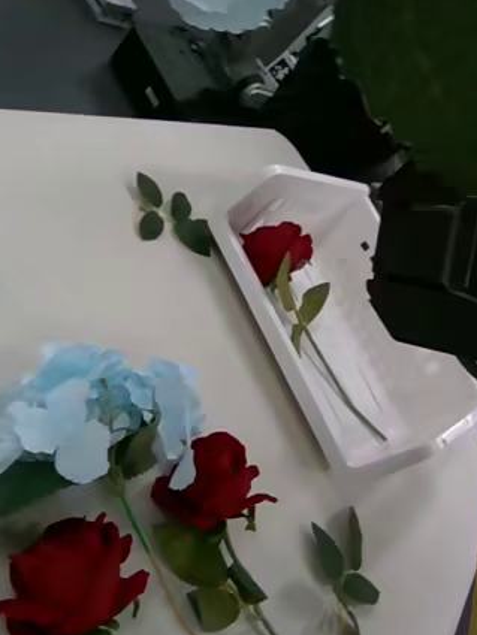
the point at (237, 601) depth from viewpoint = 0.466 m
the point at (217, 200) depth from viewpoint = 0.793 m
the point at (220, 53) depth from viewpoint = 2.285 m
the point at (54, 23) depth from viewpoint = 2.188 m
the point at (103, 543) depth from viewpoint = 0.373 m
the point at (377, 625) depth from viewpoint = 0.581 m
